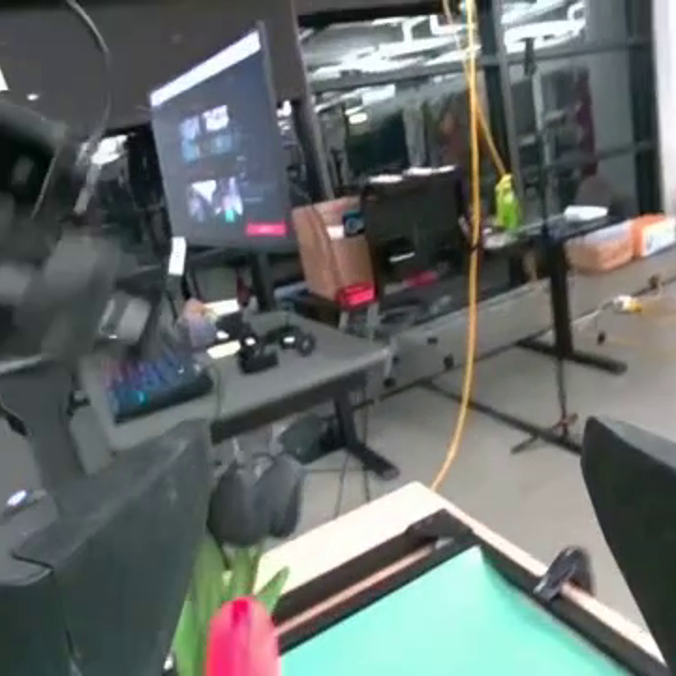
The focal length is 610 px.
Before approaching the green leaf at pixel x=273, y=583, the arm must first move fifty-nine millimetres to the left and two hundred seven millimetres down.
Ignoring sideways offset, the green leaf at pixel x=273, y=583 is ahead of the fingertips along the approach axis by one hundred ninety millimetres.
